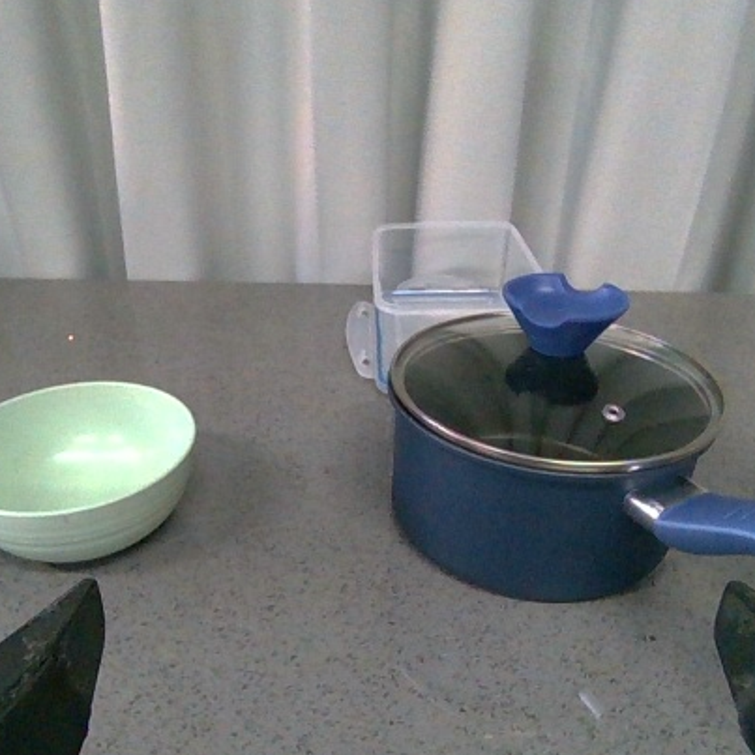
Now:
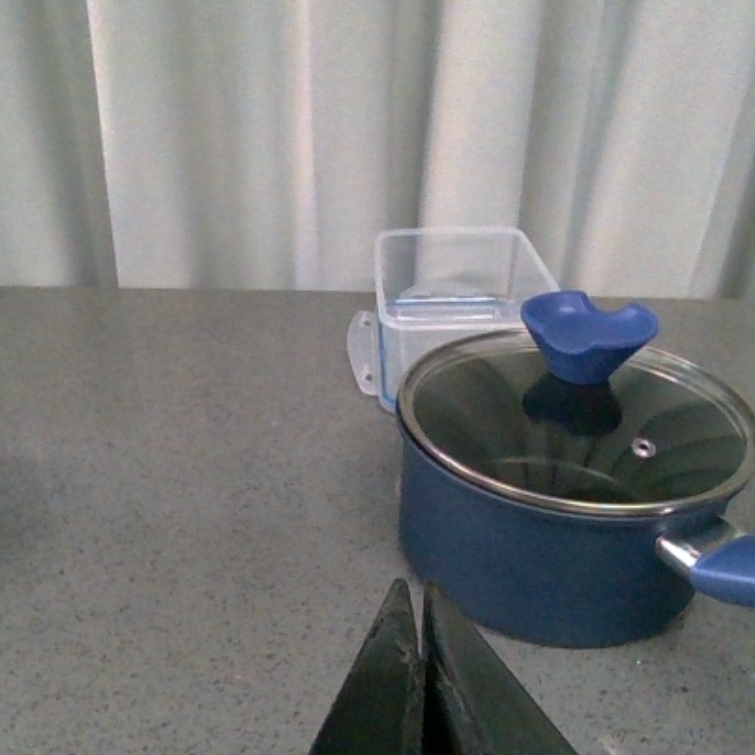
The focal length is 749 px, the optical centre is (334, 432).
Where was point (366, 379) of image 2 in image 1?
[363, 363]
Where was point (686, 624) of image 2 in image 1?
[657, 582]
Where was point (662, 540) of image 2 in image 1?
[630, 497]
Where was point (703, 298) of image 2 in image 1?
[688, 292]
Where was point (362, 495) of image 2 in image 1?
[358, 468]
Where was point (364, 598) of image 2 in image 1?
[358, 558]
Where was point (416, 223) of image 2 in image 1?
[413, 218]
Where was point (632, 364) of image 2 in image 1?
[608, 343]
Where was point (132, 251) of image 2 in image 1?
[140, 245]
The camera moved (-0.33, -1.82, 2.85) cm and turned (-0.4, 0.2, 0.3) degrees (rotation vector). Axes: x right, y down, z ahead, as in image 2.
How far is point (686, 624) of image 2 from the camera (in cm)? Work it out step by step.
Same point in image 1: (657, 582)
Lens distortion: small
With the camera's turn undone = (657, 582) rotated by (0.4, -0.2, -0.3) degrees = (654, 575)
Disparity in y = 575 - 624 = -49 px
Pixels from centre = 575 - 432 = 143 px
Depth = (focal length * move down - pixels from centre * move ahead) / disparity = (749 * (-1.82) - 143 * 2.85) / (-49) = (-1363.18 - 407.55) / (-49) = -1770.73 / (-49) = 36.1 cm
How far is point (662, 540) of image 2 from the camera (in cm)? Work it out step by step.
Same point in image 1: (630, 497)
Lens distortion: small
With the camera's turn undone = (630, 497) rotated by (0.4, -0.2, -0.3) degrees = (627, 490)
Disparity in y = 490 - 540 = -50 px
Pixels from centre = 490 - 432 = 58 px
Depth = (focal length * move down - pixels from centre * move ahead) / disparity = (749 * (-1.82) - 58 * 2.85) / (-50) = (-1363.18 - 165.3) / (-50) = -1528.48 / (-50) = 30.6 cm
